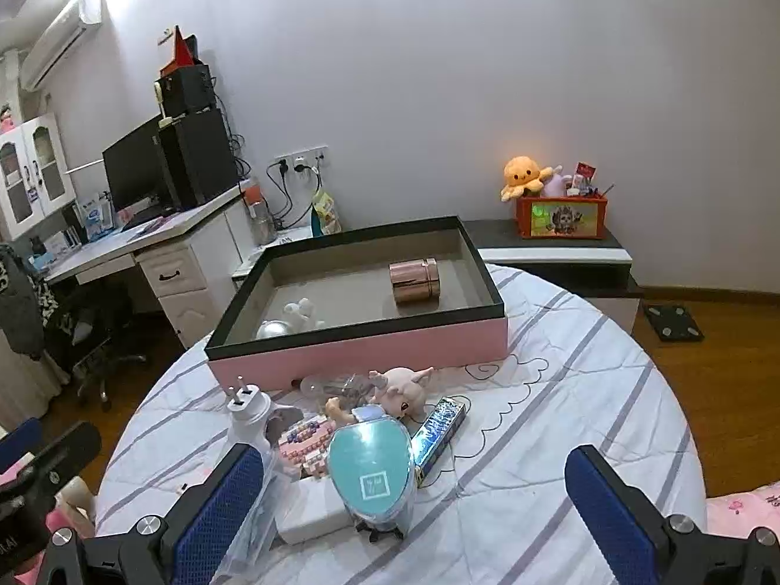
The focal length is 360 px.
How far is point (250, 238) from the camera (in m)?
1.366
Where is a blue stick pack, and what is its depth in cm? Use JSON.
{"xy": [439, 428], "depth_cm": 25.8}
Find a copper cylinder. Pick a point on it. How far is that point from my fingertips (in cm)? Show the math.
Where the fingertips would meet: pixel (414, 445), depth: about 12.9 cm
Copper cylinder: pixel (414, 279), depth: about 37.7 cm
Ahead = object depth - fingertip depth = 37.7 - 12.9 = 24.8 cm
Right of the fingertips: about 0.2 cm
Down from the fingertips: about -10.6 cm
Total distance = sqrt(ahead^2 + right^2 + down^2) = sqrt(24.8^2 + 0.2^2 + (-10.6)^2) = 27.0 cm
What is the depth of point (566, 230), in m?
1.170
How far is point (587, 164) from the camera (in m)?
1.181
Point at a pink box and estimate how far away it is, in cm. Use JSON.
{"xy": [360, 348], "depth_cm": 30.4}
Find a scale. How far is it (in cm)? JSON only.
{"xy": [673, 322], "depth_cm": 131.7}
